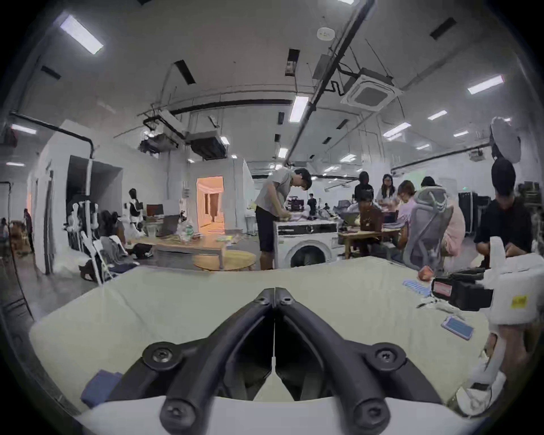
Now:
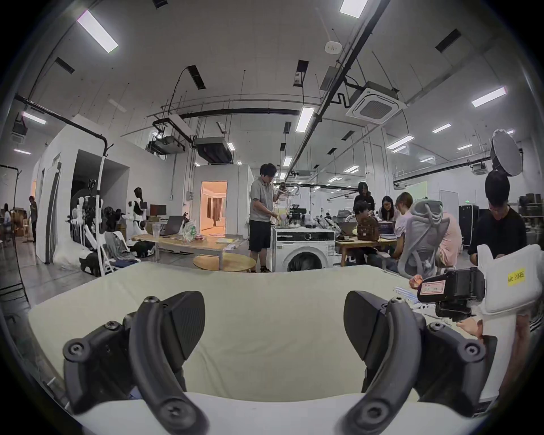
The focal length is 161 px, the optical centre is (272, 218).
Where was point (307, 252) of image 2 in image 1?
[310, 245]
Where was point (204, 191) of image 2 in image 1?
[200, 187]
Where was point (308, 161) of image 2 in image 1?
[304, 152]
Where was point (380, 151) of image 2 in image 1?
[376, 139]
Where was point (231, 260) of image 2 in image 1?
[231, 258]
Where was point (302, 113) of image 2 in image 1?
[295, 103]
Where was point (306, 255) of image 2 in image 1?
[309, 249]
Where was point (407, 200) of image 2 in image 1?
[407, 187]
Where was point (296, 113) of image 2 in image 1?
[289, 103]
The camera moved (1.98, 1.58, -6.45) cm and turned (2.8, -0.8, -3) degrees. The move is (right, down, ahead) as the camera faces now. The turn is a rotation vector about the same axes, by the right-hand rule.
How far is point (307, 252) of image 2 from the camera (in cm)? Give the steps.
Same point in image 1: (310, 245)
Lens distortion: small
Corrected for the turn = (310, 245) rotated by (-2.8, 0.8, 3) degrees = (311, 255)
Parallax in x = 311 - 307 = 4 px, too small to triangulate
Estimated depth ~ 151.0 cm
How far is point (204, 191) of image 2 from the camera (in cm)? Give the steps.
Same point in image 1: (200, 187)
Lens distortion: small
Corrected for the turn = (200, 187) rotated by (-2.8, 0.8, 3) degrees = (205, 192)
Parallax in x = 205 - 204 = 1 px, too small to triangulate
Estimated depth ~ 621.9 cm
